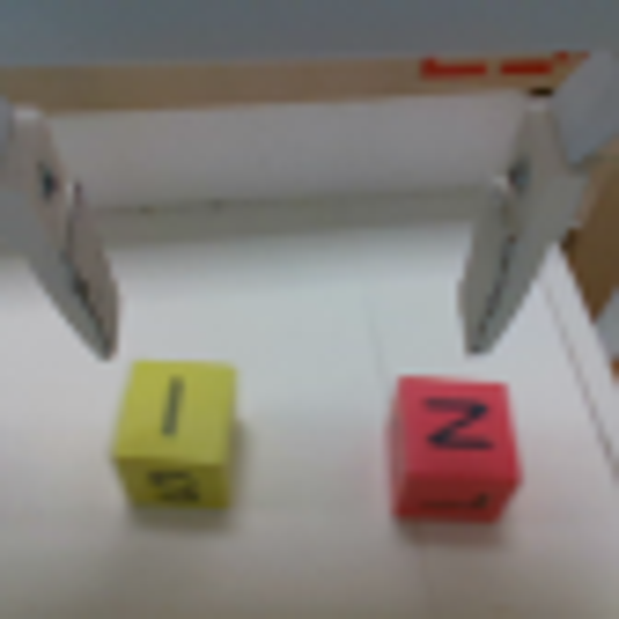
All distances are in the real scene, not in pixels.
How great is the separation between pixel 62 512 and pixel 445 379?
0.426ft

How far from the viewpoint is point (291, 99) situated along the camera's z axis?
267 mm

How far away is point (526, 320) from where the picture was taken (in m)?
0.305

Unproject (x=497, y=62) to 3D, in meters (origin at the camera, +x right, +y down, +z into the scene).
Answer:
(0.062, -0.085, 0.268)

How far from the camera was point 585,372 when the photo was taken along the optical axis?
0.959ft

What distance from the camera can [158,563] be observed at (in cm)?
24.3

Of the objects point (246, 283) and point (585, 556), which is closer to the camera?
point (585, 556)

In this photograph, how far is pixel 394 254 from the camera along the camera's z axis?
0.321 m

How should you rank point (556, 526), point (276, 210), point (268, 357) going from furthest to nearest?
point (276, 210), point (268, 357), point (556, 526)

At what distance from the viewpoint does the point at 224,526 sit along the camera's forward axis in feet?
0.823

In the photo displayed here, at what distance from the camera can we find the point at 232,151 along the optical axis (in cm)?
31.0

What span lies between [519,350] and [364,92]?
0.370 ft

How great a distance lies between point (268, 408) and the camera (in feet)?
0.906

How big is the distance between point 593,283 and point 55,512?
0.898ft

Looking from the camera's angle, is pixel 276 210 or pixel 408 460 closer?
pixel 408 460

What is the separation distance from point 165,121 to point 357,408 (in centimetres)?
13.0

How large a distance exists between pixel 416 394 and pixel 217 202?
0.451ft

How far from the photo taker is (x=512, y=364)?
0.959ft

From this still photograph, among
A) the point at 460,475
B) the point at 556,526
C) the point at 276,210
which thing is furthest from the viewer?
the point at 276,210

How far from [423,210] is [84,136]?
142 millimetres

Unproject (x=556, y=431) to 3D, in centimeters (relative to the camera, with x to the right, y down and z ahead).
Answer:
(8.5, 4.3, 27.7)

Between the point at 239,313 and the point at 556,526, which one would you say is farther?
the point at 239,313

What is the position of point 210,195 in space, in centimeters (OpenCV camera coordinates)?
(-4.5, -4.9, 32.8)
